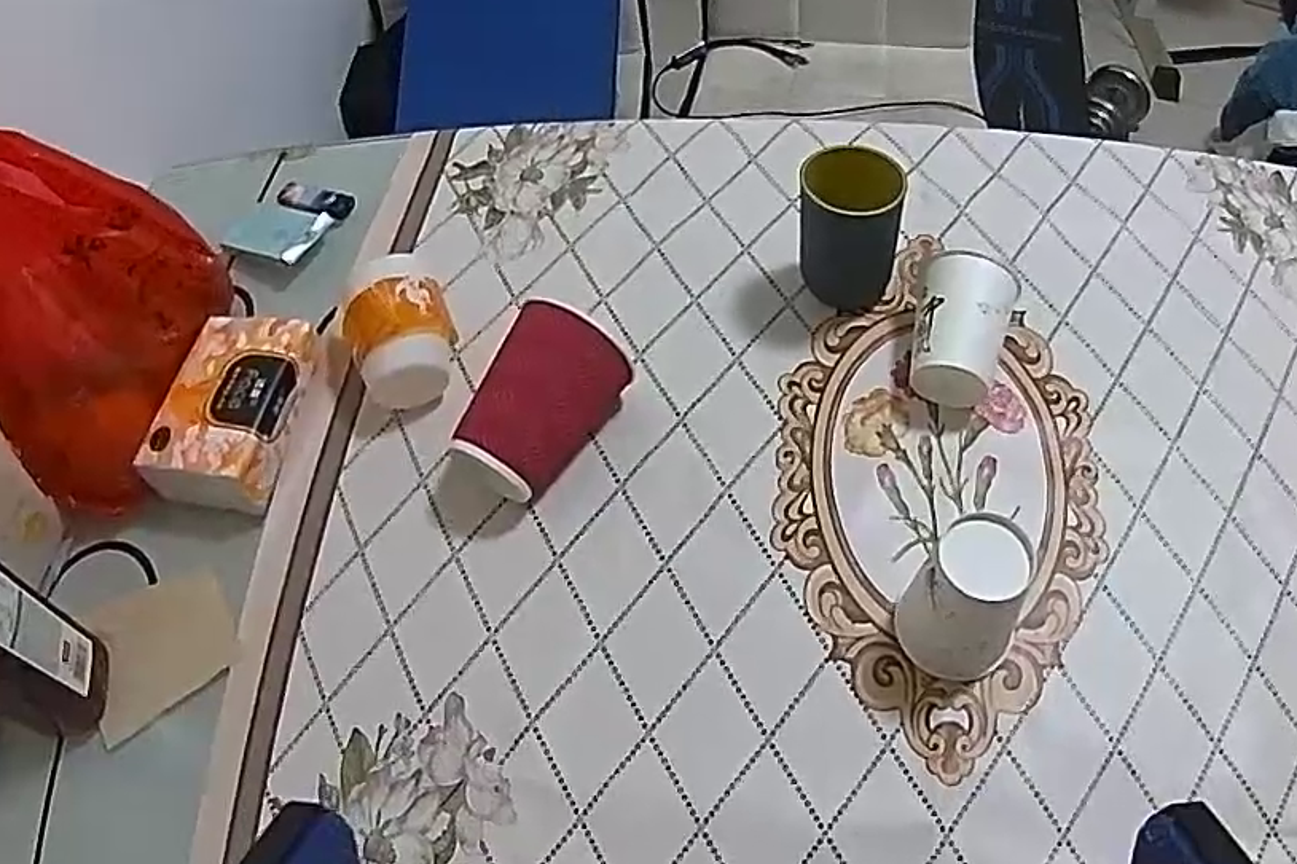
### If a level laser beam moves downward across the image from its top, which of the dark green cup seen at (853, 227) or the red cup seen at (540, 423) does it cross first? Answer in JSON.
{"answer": "the dark green cup"}

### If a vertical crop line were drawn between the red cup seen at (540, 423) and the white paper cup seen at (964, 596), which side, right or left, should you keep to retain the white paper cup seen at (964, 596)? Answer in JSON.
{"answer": "right"}

